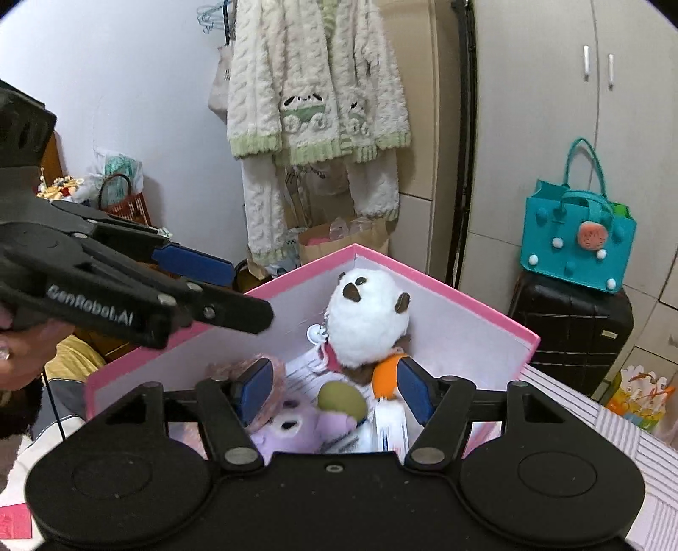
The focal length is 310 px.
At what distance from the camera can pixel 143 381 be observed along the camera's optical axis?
219 millimetres

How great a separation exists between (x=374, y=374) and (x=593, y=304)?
2.154 ft

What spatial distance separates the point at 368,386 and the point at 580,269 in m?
0.65

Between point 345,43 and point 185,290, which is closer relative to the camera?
point 185,290

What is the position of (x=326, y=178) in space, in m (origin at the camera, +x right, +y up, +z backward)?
(-0.029, 0.480, -1.247)

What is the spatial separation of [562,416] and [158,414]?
4.07 inches

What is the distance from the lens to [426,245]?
1175 mm

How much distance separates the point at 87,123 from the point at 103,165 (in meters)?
0.21

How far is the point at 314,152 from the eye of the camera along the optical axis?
2.556ft

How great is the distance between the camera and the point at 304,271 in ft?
0.97

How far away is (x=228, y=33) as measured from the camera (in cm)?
90.4

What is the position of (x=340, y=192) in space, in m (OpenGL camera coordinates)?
(0.031, 0.432, -1.285)

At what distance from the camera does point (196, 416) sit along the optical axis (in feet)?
0.27

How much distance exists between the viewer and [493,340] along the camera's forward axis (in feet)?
0.76

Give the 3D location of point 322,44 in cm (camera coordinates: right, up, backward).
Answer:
(-2.9, 66.6, -64.7)

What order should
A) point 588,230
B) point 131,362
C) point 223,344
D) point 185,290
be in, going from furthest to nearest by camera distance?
1. point 588,230
2. point 223,344
3. point 131,362
4. point 185,290

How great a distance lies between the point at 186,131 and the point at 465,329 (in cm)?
130.5

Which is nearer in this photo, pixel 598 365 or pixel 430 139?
pixel 598 365

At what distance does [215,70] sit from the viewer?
1.01 meters

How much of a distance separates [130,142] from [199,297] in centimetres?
123.4

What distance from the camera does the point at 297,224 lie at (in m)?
1.41

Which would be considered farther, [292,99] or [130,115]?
[130,115]

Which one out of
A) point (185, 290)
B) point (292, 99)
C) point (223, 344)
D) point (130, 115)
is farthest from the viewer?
point (130, 115)
